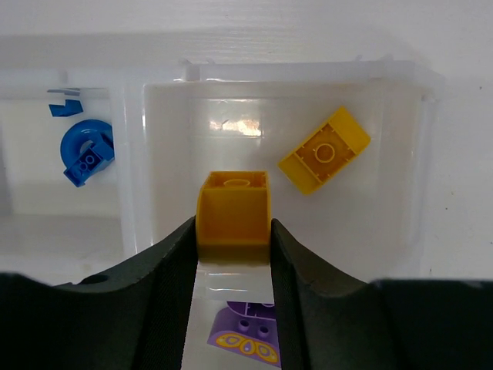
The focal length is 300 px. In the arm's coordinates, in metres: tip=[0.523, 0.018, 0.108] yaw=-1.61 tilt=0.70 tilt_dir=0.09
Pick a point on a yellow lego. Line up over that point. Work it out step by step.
Yellow lego: at (233, 206)
Where the gripper would land: (233, 222)
Error right in the picture ≈ 0.002 m
Error up in the picture ≈ 0.011 m
Picture right, in the arm's axes = (cos(yaw), sin(yaw)) = (cos(-1.61), sin(-1.61)) = (-0.039, -0.999)
Picture up, in the arm's axes = (-sin(yaw), cos(yaw)) = (0.999, -0.039)
Move = error right · picture right + error up · picture up = 0.002 · (-0.039, -0.999) + 0.011 · (0.999, -0.039) = (0.011, -0.002) m
Target = tip + move = (0.523, 0.018) + (0.011, -0.002) = (0.534, 0.016) m
Length of the move = √(0.011² + (-0.002)²) = 0.011 m
Lined up before moving (within 0.02 m)? 0.011 < 0.02, so yes
